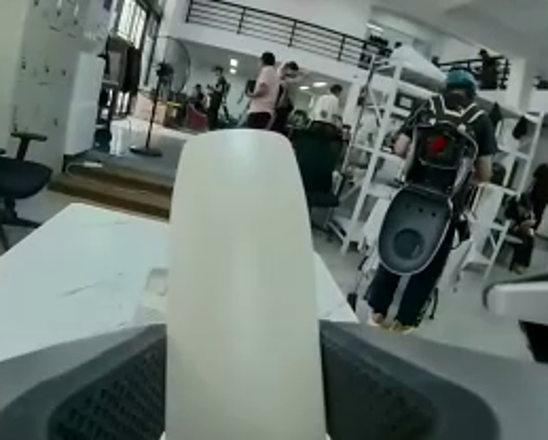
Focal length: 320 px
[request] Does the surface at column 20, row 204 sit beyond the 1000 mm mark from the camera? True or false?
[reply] true
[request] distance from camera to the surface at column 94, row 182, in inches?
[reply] 105.4 in
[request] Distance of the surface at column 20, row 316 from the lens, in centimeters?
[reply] 37.6 cm
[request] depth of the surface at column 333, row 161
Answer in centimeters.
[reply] 330.4 cm
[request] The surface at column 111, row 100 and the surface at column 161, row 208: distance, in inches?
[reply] 87.1 in
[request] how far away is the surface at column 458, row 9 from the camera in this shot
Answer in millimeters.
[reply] 2874 mm
